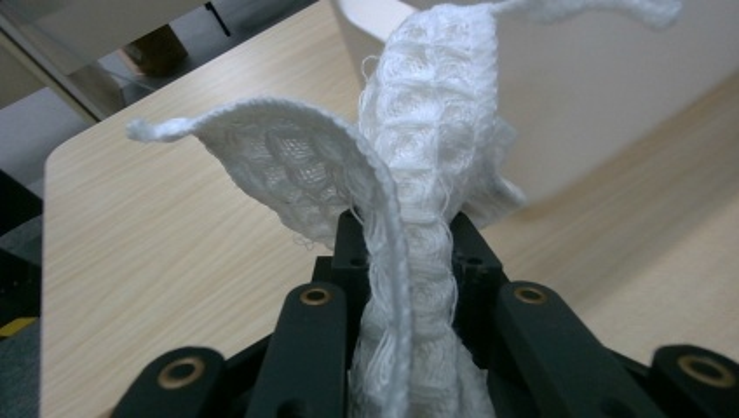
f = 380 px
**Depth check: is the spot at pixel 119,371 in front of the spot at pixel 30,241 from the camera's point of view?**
yes

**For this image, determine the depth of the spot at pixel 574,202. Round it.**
about 8 inches

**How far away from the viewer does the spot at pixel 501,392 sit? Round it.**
about 3 inches

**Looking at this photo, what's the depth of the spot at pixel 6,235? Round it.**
about 52 inches

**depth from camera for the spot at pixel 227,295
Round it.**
about 9 inches

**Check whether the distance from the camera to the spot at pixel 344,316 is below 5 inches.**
yes

